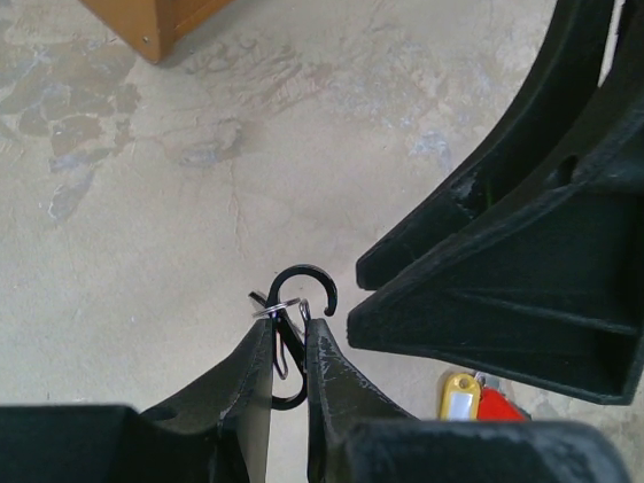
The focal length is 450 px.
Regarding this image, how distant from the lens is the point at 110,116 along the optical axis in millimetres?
261

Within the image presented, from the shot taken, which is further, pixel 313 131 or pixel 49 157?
pixel 313 131

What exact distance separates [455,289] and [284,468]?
6.68 inches

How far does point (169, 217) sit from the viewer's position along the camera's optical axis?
25.7 centimetres

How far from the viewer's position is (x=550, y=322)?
128mm

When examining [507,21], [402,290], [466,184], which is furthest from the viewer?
[507,21]

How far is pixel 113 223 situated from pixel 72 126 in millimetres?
62

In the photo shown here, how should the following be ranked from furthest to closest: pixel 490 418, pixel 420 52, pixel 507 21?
pixel 507 21 > pixel 420 52 > pixel 490 418

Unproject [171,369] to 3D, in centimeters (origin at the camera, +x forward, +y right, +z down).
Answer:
(23.8, -8.1, 7.0)

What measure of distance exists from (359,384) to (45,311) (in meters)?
0.205

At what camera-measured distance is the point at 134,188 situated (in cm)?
25.6

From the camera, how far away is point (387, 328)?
0.455 feet

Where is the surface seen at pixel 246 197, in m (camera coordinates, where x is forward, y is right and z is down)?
(0.273, -0.046, -0.026)

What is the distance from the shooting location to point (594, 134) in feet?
0.326

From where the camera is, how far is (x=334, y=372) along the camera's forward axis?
9.7cm

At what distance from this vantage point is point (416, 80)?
0.331m

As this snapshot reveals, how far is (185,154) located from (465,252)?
0.198 metres

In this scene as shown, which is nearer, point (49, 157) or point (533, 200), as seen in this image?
point (533, 200)

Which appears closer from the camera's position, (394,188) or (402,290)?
(402,290)

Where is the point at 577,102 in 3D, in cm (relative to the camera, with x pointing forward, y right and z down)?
(13.8, 7.9, -4.3)

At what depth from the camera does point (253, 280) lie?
26.2 centimetres

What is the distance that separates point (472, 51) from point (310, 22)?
131 mm

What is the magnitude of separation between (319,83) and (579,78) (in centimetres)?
19.8
